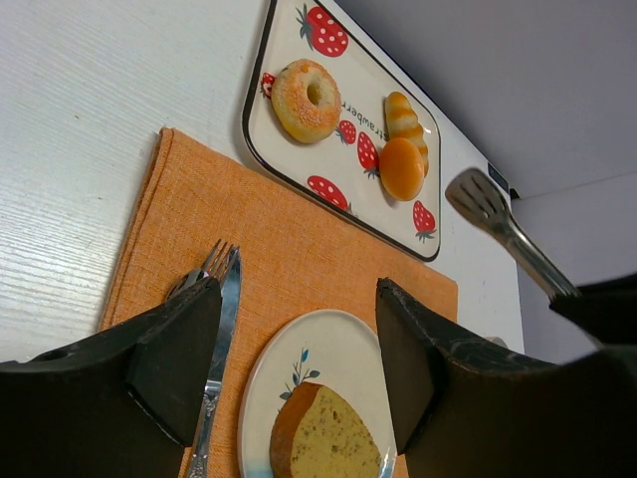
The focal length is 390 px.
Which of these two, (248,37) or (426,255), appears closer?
(248,37)

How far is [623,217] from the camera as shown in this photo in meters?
0.779

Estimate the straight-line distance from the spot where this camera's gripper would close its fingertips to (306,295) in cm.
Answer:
24.1

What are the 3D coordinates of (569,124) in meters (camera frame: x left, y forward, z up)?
(-0.483, 0.721, 0.220)

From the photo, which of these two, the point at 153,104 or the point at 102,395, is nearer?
the point at 102,395

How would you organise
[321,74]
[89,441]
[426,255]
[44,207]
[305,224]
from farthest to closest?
[426,255]
[321,74]
[305,224]
[44,207]
[89,441]

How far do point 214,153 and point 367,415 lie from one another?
11.88 inches

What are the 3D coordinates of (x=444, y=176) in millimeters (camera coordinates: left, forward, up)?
(-231, 676, 114)

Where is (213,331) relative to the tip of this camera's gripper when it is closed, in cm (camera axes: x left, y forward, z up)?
(2.9, -1.2, -1.4)

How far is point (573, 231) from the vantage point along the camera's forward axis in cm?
83.8

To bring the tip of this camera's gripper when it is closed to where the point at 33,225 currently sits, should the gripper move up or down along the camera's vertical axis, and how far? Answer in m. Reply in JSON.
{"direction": "up", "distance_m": 0.028}

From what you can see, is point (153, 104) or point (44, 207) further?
point (153, 104)

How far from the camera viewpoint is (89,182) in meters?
0.275

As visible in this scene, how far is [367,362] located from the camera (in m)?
0.424

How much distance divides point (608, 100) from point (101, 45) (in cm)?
76.6

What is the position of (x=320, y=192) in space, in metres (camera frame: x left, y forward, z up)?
(-0.011, 0.441, 0.056)

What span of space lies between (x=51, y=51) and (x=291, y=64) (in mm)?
223

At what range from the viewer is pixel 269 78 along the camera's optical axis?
1.369 feet

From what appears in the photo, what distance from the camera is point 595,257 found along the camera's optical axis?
2.596 ft

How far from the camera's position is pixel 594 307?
0.354 metres

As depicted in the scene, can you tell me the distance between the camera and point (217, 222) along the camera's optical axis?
329mm

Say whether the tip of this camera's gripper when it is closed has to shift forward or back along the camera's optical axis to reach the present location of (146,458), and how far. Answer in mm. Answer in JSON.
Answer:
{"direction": "back", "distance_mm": 65}

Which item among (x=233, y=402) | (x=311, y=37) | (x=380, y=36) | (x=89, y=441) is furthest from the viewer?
(x=380, y=36)

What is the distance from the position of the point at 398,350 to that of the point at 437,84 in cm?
70.5

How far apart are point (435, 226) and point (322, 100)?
0.918ft

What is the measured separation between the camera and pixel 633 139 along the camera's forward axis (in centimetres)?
72.0

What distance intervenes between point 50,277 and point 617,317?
1.479 ft
